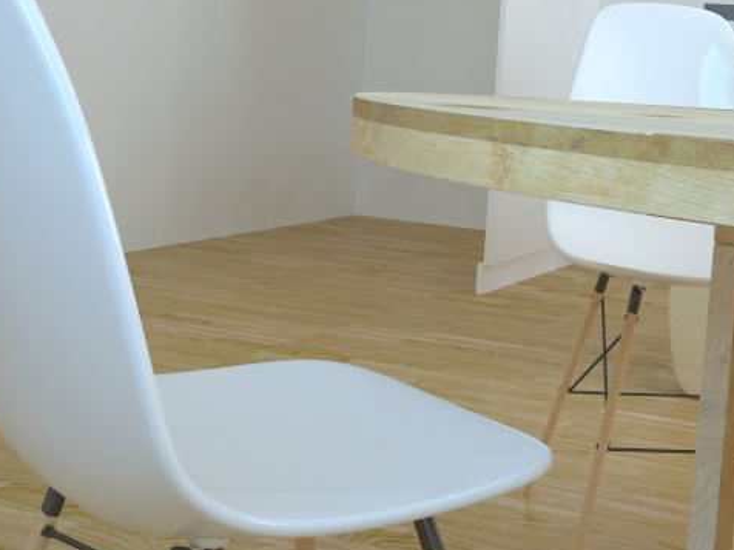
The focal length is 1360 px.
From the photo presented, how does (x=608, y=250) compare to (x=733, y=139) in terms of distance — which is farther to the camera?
(x=608, y=250)

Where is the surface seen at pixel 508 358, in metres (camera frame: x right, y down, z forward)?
(0.37, 0.22, 3.60)

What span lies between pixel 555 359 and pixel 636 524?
1.26 metres

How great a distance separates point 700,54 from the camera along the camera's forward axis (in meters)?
2.43

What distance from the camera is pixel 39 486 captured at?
2.45 meters

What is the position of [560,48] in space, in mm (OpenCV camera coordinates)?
(699, -819, 4862)

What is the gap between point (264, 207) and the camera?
581cm

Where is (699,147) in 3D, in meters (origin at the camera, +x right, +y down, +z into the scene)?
(0.26, -0.10, 1.06)

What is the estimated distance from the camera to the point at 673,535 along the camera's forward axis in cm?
231

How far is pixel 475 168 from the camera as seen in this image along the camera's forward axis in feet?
4.13

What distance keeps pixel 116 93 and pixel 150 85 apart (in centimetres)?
19

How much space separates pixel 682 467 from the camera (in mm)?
2698

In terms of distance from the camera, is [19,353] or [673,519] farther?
[673,519]

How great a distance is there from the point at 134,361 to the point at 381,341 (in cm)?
292

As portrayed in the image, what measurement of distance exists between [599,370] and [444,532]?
51.7 inches

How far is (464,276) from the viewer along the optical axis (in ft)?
16.0

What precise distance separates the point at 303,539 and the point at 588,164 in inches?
17.3

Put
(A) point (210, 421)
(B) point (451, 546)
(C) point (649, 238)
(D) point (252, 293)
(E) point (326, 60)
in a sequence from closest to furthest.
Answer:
(A) point (210, 421), (B) point (451, 546), (C) point (649, 238), (D) point (252, 293), (E) point (326, 60)

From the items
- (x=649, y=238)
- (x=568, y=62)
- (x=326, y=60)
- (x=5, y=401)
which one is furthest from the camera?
(x=326, y=60)

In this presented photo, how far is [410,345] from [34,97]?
9.55 feet

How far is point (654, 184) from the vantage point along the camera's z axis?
1088mm

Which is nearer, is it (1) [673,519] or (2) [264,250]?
(1) [673,519]

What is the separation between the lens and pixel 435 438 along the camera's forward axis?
115 cm
